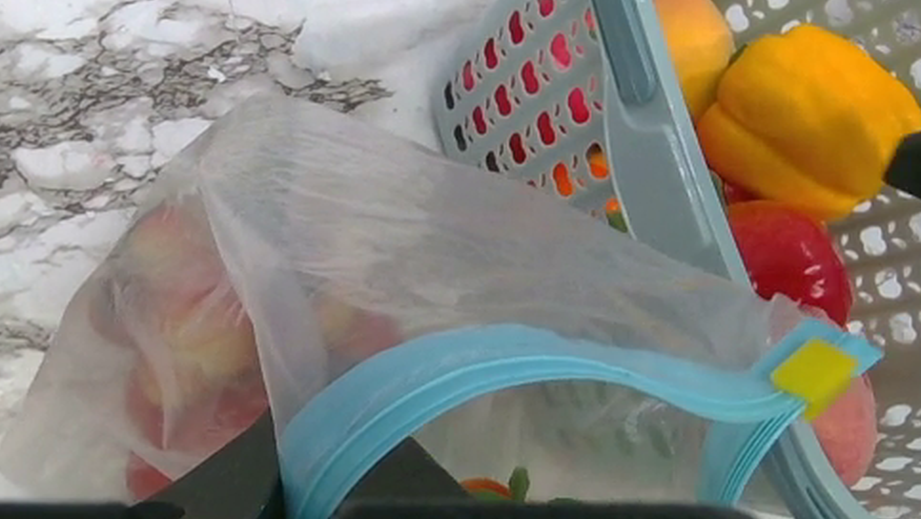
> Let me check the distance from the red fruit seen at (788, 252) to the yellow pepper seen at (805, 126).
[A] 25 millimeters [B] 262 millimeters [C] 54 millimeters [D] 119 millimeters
[C] 54 millimeters
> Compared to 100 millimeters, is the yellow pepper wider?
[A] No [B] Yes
[A] No
